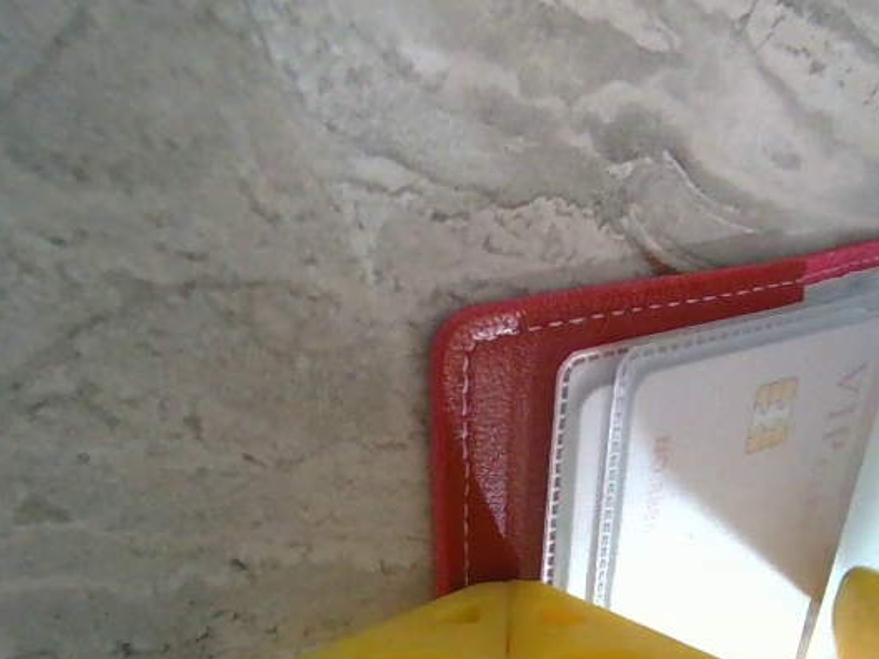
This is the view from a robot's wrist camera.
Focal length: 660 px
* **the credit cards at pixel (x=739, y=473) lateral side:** right
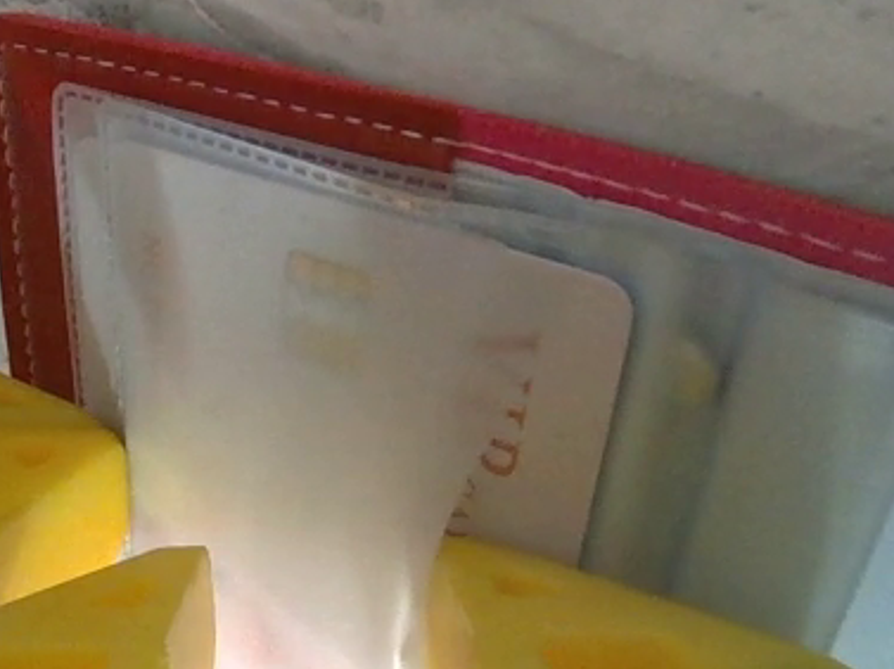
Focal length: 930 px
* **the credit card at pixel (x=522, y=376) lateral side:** right
